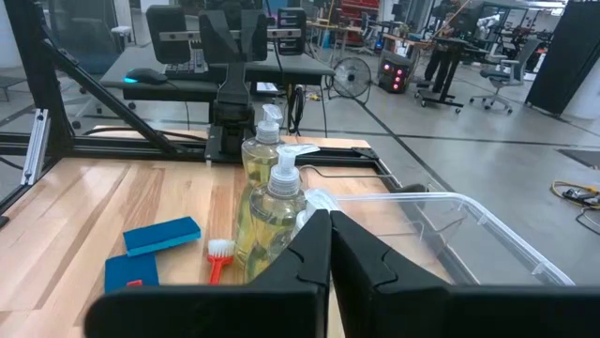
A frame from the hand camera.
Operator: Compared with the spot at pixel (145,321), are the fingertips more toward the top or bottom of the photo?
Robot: top
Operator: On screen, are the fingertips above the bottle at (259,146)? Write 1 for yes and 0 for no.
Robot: 0
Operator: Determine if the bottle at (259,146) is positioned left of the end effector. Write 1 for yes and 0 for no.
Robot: 1
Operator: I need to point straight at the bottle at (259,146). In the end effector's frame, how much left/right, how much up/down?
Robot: left by 5.9 centimeters, then down by 4.7 centimeters
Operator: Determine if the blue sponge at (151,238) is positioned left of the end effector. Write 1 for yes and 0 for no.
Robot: 1
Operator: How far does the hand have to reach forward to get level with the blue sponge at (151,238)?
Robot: 28.8 centimeters
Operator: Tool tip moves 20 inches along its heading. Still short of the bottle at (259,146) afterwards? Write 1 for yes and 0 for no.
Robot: 0
